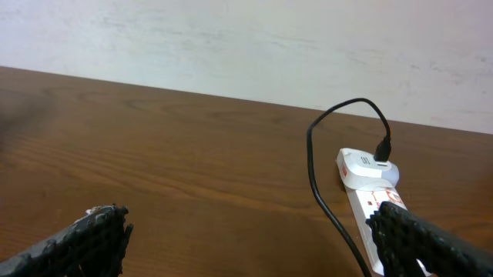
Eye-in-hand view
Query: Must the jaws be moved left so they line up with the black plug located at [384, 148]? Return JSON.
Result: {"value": false}
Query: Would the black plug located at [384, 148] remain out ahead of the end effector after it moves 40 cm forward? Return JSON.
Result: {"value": false}
